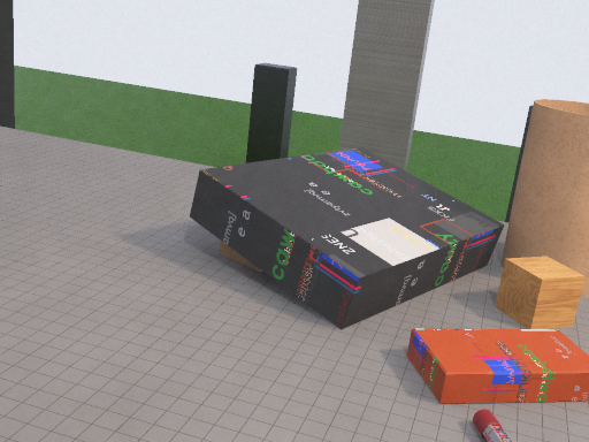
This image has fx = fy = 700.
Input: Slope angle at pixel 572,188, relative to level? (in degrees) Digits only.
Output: 90
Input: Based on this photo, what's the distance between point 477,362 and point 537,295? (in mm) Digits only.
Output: 89
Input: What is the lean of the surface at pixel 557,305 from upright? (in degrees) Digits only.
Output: 0
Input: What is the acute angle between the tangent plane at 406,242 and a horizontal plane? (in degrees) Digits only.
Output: 11
